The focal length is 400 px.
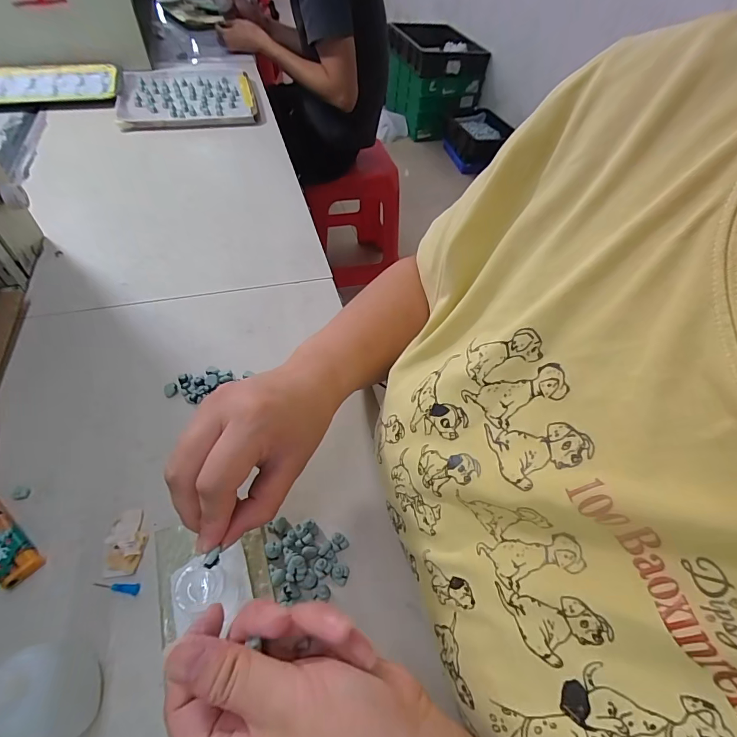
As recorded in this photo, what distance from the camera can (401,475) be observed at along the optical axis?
24.2 cm

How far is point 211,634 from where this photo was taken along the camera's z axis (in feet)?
0.58

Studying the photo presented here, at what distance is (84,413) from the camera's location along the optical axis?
34.9 cm

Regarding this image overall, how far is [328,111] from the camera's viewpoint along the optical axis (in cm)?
112.2

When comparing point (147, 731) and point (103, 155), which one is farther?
point (103, 155)

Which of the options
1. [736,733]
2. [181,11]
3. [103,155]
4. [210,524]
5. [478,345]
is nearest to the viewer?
[736,733]

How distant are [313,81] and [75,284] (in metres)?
0.79

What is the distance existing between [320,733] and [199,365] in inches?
12.19

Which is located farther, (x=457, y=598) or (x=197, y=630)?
(x=457, y=598)

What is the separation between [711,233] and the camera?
14.6cm

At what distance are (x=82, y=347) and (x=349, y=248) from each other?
1569 mm

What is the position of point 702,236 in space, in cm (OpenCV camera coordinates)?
(12.4, -4.9, 14.8)

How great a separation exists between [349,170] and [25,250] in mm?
1000

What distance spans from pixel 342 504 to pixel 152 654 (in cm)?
14.7

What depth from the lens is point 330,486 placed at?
0.32 meters

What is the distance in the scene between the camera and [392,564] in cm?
28.5

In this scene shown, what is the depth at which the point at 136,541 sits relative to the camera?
0.908 feet

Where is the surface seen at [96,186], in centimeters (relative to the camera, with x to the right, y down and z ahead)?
(-38.5, -25.7, 56.5)

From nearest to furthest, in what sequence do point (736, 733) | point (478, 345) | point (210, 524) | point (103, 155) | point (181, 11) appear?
point (736, 733)
point (210, 524)
point (478, 345)
point (103, 155)
point (181, 11)

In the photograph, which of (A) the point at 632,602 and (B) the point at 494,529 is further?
(B) the point at 494,529

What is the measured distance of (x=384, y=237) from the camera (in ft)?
5.76

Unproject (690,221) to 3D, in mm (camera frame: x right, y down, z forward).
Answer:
(123, -56, 152)

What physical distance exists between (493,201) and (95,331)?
0.40 m
